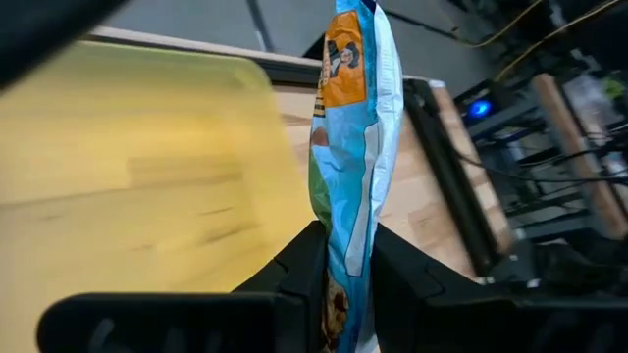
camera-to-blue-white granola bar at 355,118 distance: 8.8 cm
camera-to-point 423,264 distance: 7.1 cm
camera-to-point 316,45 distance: 47.1 cm
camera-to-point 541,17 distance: 333.8 cm
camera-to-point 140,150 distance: 24.1 cm
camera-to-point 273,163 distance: 26.4 cm
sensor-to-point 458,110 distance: 224.0 cm
